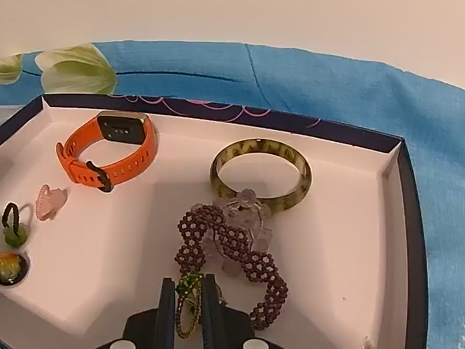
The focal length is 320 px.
grip width for the orange watch (metres) = 0.066
d(the orange watch seen at 115,126, the small pale pink charm seen at 51,199) (metres) = 0.072
